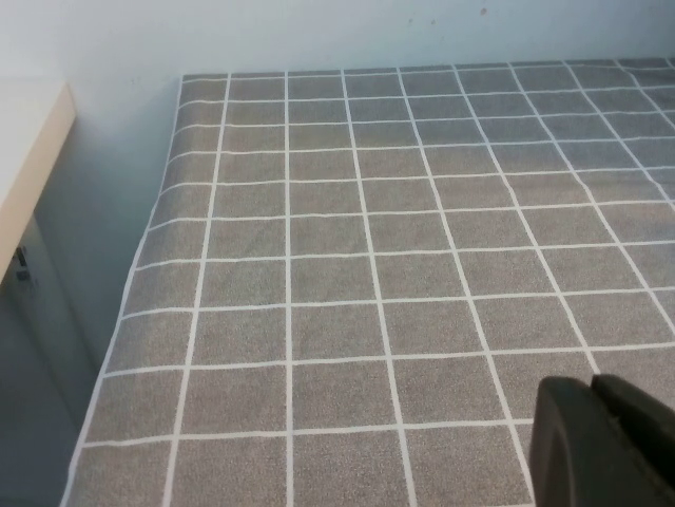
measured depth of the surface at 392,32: 55.9 centimeters
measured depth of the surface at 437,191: 42.8 centimeters
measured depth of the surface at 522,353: 31.9 centimeters
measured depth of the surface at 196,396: 29.9 centimeters
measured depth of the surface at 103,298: 73.6 centimeters
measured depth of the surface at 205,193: 42.6 centimeters
